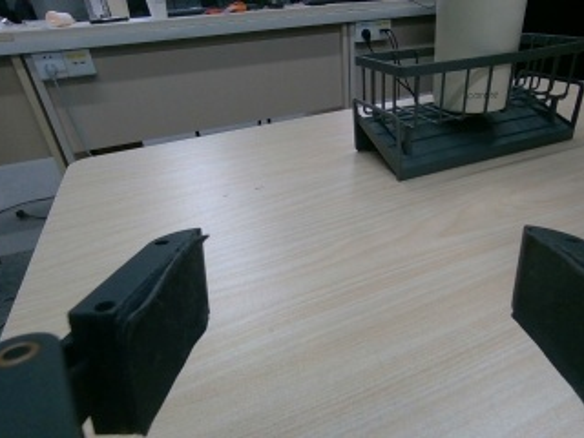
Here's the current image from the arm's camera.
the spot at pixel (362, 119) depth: 43.4 cm
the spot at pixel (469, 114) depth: 40.8 cm
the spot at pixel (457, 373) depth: 18.9 cm
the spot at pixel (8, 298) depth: 132.3 cm
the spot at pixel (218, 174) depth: 45.1 cm
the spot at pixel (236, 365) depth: 21.2 cm
